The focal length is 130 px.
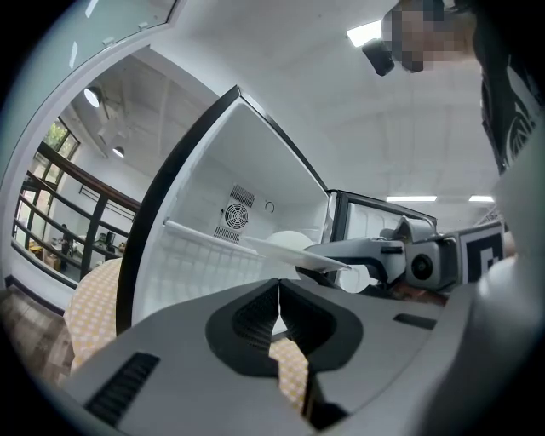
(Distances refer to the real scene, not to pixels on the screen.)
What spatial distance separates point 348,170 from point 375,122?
57.10 inches

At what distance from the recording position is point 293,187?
40.2 cm

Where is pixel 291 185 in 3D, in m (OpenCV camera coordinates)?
(0.052, -0.102, 0.391)

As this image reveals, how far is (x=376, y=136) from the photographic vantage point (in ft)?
6.74

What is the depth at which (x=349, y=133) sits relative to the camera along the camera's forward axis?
2.25m

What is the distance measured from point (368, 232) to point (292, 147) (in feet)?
1.06

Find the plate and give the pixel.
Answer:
[285,249]

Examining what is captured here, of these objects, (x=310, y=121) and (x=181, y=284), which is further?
(x=310, y=121)

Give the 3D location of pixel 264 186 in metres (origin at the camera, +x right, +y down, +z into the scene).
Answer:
(-0.037, -0.109, 0.443)

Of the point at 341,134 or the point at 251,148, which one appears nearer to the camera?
the point at 251,148

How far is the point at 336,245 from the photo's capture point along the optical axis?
0.13 m

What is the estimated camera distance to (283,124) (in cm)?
166.6

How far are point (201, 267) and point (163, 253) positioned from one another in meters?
0.11

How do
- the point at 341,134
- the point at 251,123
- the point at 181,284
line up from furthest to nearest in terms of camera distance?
the point at 341,134 → the point at 181,284 → the point at 251,123

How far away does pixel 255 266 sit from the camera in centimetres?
46.1

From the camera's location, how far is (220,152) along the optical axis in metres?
0.31

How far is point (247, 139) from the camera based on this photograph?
0.26 m

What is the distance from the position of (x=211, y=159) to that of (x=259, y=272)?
42.2cm
